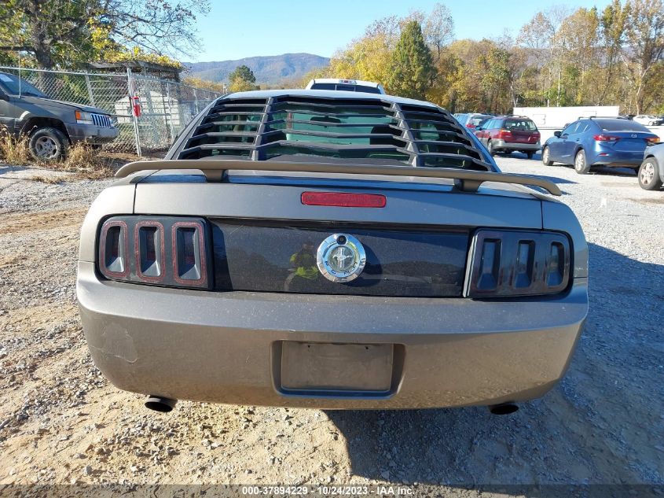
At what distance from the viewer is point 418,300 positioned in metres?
1.69

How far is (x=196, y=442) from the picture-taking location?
220 cm

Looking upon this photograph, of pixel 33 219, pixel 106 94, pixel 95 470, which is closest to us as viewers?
pixel 95 470

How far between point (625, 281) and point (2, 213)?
8096mm

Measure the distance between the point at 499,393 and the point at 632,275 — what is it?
3834 millimetres

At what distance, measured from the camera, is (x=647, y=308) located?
3.88 meters

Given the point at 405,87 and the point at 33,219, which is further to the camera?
the point at 405,87

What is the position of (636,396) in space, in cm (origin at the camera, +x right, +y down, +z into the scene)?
(180, 87, 266)

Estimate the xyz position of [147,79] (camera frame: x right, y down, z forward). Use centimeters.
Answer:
(-571, -523, 1394)

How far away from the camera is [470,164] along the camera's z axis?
110 inches

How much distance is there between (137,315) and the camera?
1.63 meters

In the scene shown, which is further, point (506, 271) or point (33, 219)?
point (33, 219)

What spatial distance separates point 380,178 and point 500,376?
2.99ft

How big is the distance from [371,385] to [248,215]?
782 millimetres

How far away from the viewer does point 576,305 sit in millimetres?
1761

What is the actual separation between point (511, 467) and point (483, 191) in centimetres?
131

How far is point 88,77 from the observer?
45.1 feet

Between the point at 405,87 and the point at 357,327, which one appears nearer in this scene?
the point at 357,327

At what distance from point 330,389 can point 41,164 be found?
35.2ft

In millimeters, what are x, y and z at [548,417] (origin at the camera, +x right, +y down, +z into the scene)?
(1188, 925, 2477)

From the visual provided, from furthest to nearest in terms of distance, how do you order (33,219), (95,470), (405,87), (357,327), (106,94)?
(405,87), (106,94), (33,219), (95,470), (357,327)

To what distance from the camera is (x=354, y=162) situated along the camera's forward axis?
2.42 meters

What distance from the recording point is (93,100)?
14.0m
